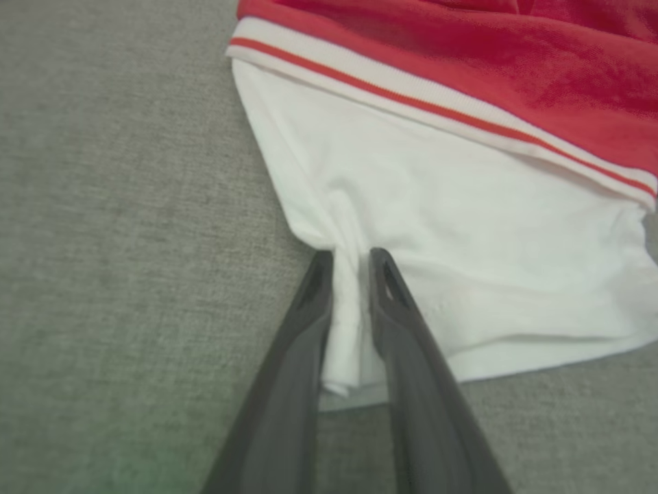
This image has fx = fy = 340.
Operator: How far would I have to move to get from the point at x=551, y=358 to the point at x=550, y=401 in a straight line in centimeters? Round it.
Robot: 1 centimeter
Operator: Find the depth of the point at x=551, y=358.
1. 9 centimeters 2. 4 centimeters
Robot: 1
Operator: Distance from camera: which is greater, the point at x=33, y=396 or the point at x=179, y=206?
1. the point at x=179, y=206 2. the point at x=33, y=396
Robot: 1
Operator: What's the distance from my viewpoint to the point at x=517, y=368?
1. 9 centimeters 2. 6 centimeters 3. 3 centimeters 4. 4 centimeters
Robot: 1
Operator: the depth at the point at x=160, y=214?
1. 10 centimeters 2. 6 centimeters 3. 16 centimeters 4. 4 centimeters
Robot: 1
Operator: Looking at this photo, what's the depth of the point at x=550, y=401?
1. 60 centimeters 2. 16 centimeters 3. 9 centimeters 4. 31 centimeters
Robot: 3
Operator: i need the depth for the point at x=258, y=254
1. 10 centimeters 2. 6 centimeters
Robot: 1
